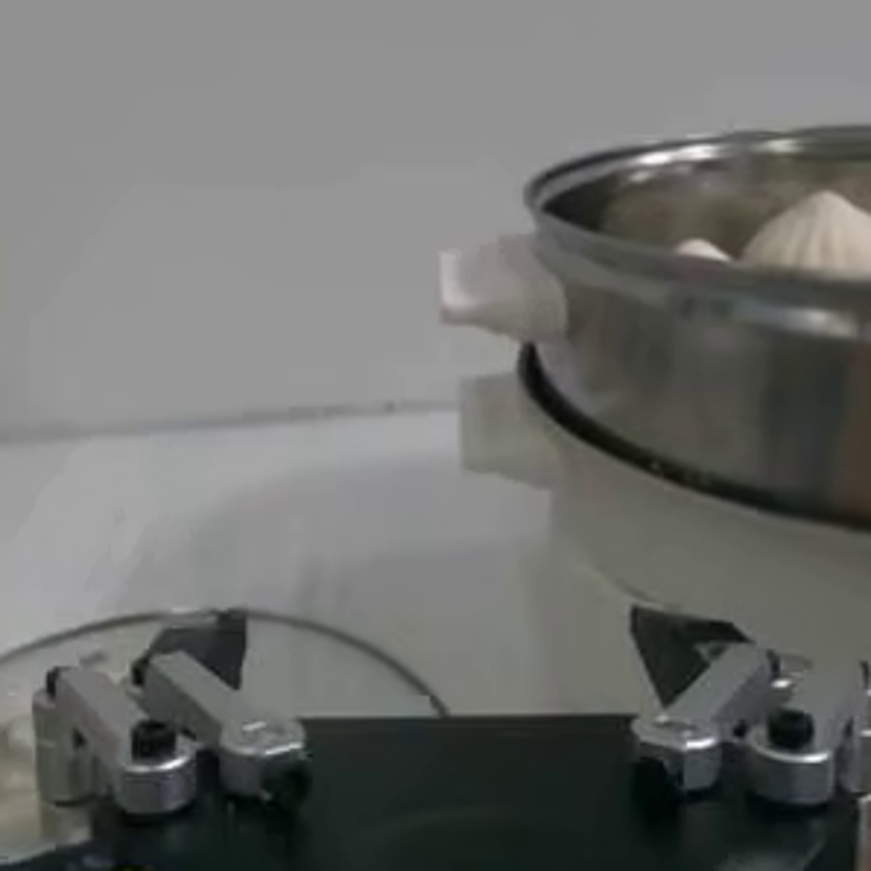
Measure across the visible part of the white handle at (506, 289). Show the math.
Actual span ≈ 4.6 cm
Edge pixels: (439, 289), (562, 289)
Span in the image = 562 - 439 = 123 px
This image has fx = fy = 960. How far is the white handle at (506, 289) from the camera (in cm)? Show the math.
Depth = focal length · actual span / span in the image = 960 · 4.6 / 123 = 35.9 cm
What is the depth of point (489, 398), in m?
0.409
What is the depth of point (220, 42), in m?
0.643
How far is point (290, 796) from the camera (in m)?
0.152
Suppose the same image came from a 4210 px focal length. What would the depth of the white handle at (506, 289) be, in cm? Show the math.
Depth = focal length · actual span / span in the image = 4210 · 4.6 / 123 = 157.4 cm
